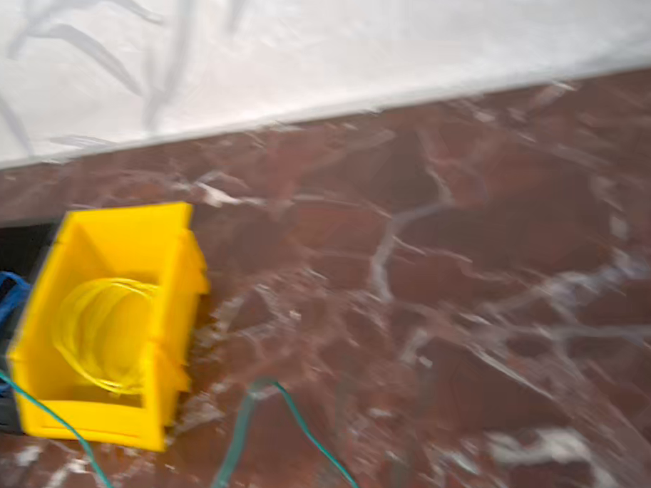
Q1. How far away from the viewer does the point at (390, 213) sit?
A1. 46.2 centimeters

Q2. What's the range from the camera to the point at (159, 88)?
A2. 57.2 centimeters

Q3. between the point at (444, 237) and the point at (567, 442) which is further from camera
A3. The point at (444, 237)

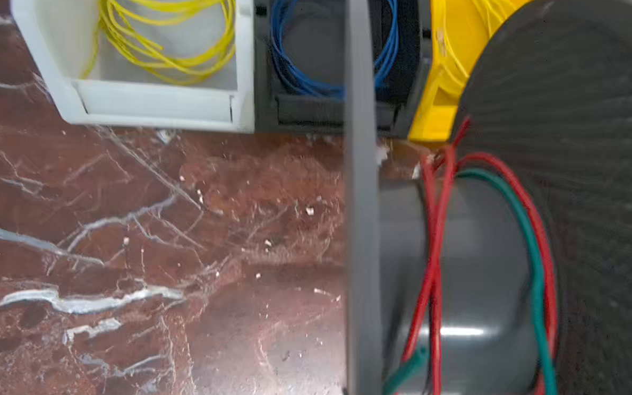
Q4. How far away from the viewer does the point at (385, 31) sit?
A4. 31.2 centimeters

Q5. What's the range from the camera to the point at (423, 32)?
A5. 24.9 centimeters

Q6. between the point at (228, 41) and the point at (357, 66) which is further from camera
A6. The point at (228, 41)

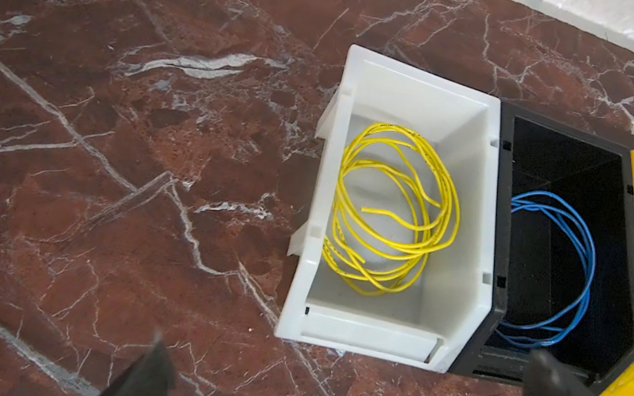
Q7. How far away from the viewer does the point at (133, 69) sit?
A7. 31.8 centimeters

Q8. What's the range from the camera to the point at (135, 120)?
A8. 31.1 centimeters

